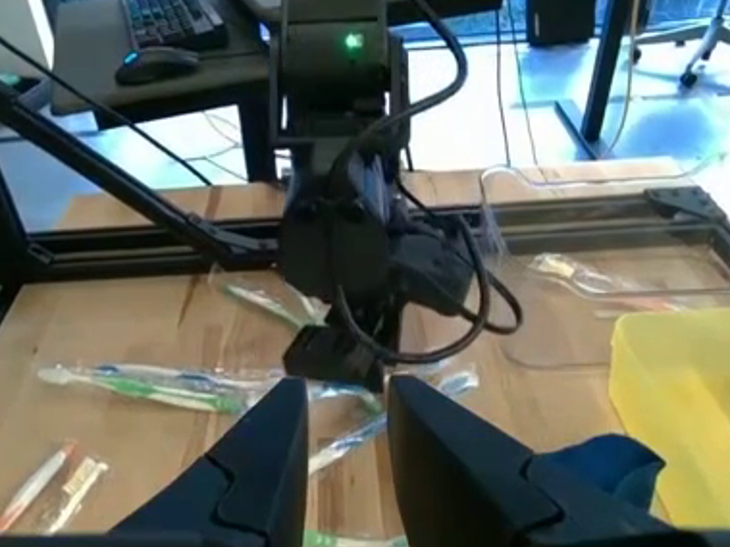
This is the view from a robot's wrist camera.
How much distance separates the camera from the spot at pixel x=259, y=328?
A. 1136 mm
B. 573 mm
B
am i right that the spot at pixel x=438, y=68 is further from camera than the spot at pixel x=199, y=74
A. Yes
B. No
A
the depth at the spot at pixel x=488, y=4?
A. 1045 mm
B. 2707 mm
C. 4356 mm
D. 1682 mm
A
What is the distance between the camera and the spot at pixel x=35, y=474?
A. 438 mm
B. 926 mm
A
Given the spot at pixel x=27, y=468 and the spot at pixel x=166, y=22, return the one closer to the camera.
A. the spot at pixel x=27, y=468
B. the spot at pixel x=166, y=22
A
